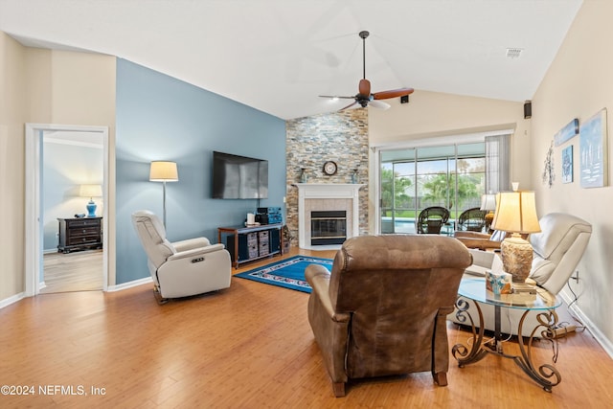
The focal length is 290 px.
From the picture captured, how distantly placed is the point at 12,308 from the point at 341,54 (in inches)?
206

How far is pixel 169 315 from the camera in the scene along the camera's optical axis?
3004 millimetres

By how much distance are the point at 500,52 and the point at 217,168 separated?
448 cm

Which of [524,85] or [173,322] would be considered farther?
[524,85]

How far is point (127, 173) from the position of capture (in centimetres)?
396

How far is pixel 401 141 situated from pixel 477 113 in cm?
157

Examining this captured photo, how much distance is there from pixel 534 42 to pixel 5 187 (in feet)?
20.8

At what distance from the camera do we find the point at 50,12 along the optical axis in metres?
2.91

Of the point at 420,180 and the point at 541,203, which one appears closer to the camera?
the point at 541,203

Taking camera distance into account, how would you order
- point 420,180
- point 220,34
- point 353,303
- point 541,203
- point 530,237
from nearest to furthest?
point 353,303 → point 530,237 → point 220,34 → point 541,203 → point 420,180

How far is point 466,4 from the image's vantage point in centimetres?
300

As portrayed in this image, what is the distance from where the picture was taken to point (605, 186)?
2332mm

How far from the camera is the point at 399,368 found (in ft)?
5.85

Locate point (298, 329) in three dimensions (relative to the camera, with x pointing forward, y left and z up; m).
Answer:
(2.70, 0.07, -1.14)

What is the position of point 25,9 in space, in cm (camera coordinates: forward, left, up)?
(285, 273, 190)

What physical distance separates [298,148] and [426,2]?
4326 millimetres

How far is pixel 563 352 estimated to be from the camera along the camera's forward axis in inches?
89.0

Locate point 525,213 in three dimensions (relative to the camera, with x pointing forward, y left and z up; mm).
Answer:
(2123, -1582, -62)

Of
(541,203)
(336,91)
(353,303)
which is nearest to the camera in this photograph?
(353,303)

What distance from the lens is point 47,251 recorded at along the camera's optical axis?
245 inches

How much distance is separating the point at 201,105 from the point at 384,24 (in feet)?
10.2

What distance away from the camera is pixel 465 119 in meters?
5.98

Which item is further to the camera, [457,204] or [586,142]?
[457,204]
